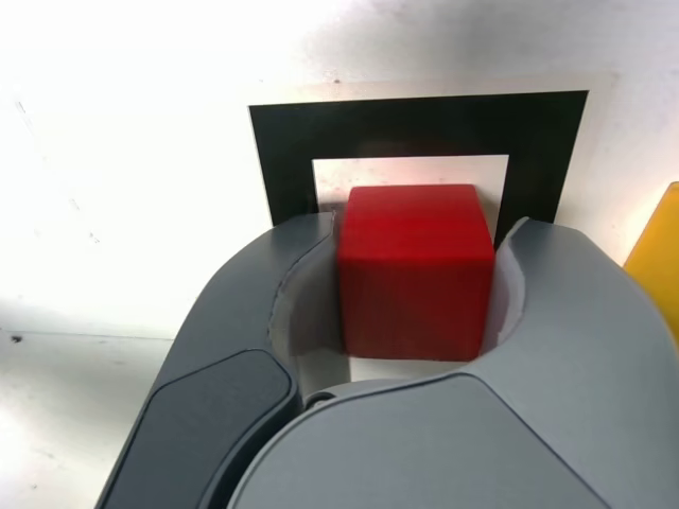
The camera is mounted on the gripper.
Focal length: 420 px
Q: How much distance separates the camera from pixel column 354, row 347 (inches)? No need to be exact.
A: about 5 in
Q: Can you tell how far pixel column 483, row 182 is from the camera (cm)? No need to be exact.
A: about 13 cm
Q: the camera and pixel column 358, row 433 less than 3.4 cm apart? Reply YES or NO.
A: NO
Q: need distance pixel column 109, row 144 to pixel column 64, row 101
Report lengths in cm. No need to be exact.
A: about 2 cm
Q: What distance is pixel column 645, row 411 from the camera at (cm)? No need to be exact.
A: about 6 cm
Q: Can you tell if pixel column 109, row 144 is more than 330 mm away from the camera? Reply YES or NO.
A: NO
